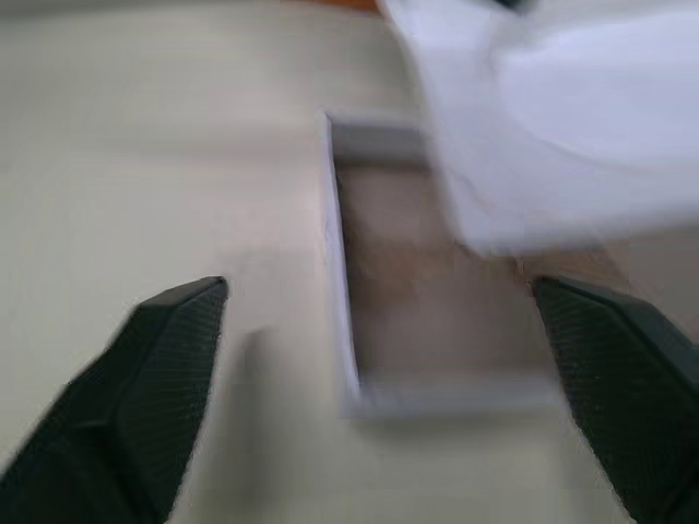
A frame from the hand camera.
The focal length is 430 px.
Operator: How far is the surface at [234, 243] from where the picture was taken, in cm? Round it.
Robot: 13 cm, roughly.
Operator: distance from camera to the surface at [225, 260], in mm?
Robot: Its depth is about 129 mm.
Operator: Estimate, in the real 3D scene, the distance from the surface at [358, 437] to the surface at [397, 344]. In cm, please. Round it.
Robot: approx 3 cm
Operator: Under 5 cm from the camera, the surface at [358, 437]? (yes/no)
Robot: no
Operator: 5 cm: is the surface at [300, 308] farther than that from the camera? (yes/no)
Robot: yes
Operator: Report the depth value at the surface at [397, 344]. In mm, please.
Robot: Somewhere near 120 mm.
